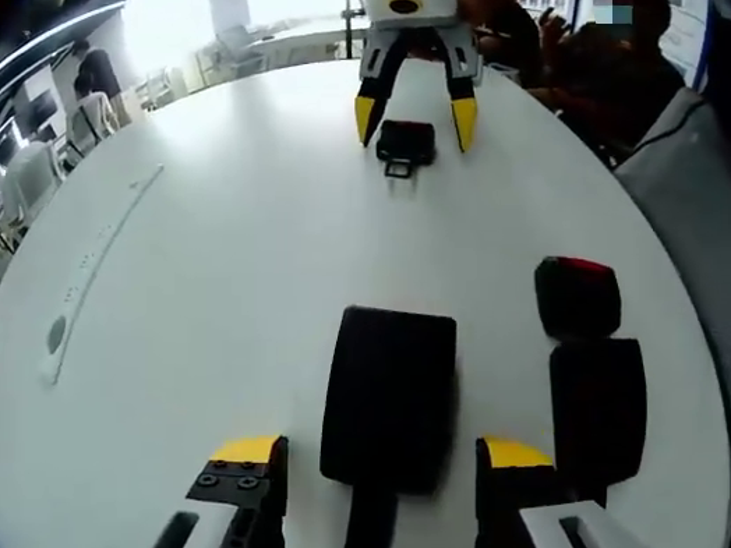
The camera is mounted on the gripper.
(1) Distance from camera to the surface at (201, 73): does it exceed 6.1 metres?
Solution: no
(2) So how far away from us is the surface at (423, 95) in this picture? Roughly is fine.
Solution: 37 centimetres, roughly.
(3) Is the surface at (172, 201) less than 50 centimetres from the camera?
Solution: yes
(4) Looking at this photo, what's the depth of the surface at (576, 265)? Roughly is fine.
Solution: Maybe 14 centimetres.
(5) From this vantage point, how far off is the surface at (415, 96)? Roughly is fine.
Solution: Estimated at 37 centimetres.
